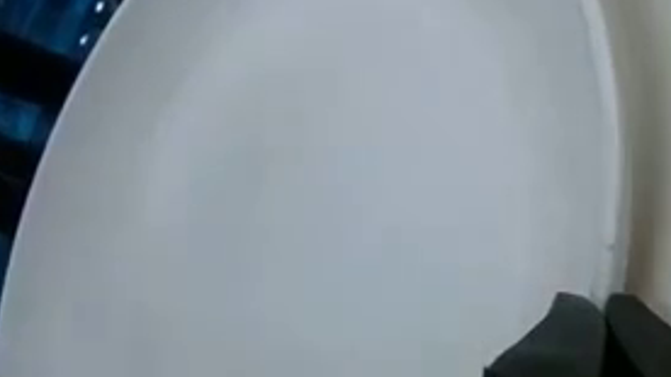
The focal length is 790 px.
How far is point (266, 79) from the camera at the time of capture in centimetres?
20.9

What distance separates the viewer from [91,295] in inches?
9.16

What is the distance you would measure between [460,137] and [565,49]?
0.032 meters

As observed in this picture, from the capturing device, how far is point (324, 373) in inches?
6.67

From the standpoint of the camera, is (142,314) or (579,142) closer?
(579,142)

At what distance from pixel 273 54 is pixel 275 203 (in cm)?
3.9

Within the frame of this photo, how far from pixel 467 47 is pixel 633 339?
83 millimetres

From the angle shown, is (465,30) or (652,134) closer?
(652,134)

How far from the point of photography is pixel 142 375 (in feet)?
0.708

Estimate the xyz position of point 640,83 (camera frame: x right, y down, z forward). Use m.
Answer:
(0.044, -0.015, 0.108)

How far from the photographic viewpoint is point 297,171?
0.631ft

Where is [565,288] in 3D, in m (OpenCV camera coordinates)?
(0.037, 0.016, 0.123)

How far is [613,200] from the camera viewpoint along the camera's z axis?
0.330 ft

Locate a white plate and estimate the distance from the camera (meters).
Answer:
[331, 149], 0.184 meters

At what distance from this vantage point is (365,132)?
176 mm

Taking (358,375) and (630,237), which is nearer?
(630,237)

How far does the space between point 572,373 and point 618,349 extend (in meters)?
0.010

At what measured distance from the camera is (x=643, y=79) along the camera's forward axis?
0.354ft
